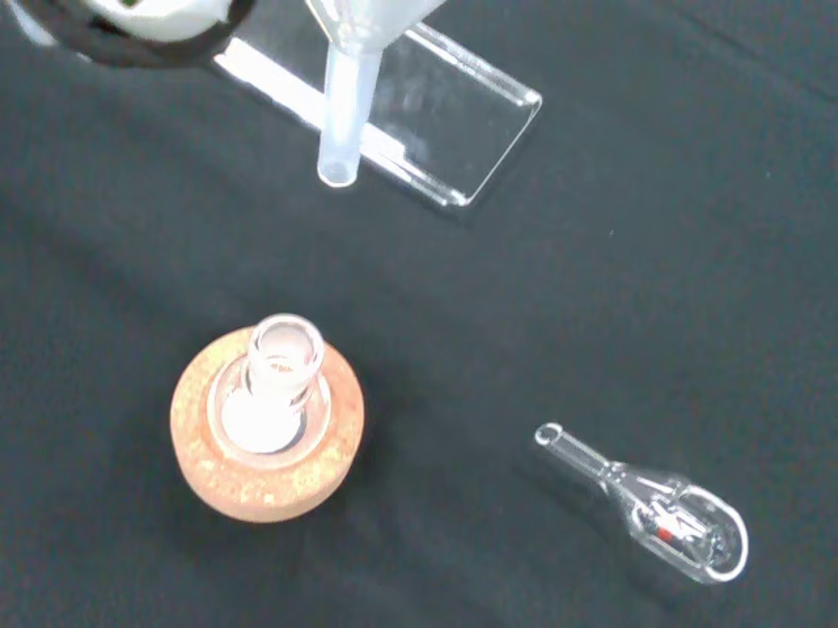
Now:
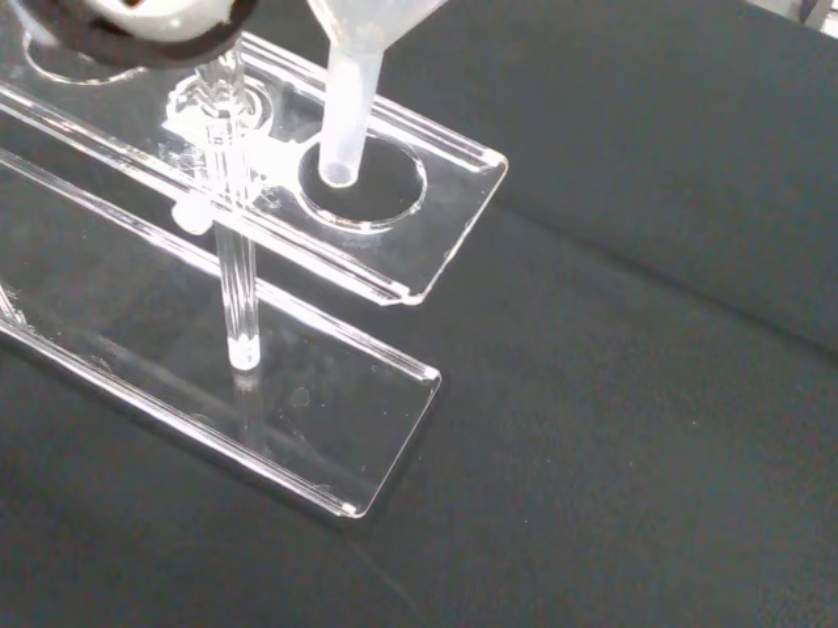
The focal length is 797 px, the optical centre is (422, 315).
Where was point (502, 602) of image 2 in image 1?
[588, 287]
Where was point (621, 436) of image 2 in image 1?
[703, 174]
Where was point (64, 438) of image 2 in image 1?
[197, 102]
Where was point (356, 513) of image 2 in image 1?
[460, 200]
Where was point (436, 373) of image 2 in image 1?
[537, 98]
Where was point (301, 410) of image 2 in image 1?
[412, 111]
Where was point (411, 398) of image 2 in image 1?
[512, 118]
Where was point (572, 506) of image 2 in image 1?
[655, 223]
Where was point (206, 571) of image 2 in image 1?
[328, 226]
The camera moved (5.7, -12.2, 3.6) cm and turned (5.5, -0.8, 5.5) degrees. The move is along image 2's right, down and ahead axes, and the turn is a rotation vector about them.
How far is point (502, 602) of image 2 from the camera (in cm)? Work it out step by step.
Match in image 1: (588, 287)
Lens distortion: small
Corrected for the turn = (588, 287) rotated by (-5.5, 0.8, -5.5) degrees = (600, 347)
Disparity in y = 347 - 602 = -255 px
Pixels from centre = 347 - 315 = 32 px
Depth = (focal length × move down - pixels from centre × move ahead) / disparity = (797 × (-12.2) - 32 × 3.6) / (-255) = (-9723.4 - 115.2) / (-255) = -9838.6 / (-255) = 38.6 cm
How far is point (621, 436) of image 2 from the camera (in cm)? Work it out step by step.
Match in image 1: (703, 174)
Lens distortion: small
Corrected for the turn = (703, 174) rotated by (-5.5, 0.8, -5.5) degrees = (701, 225)
Disparity in y = 225 - 436 = -211 px
Pixels from centre = 225 - 315 = -90 px
Depth = (focal length × move down - pixels from centre × move ahead) / disparity = (797 × (-12.2) - (-90) × 3.6) / (-211) = (-9723.4 - (-324)) / (-211) = -9399.4 / (-211) = 44.5 cm
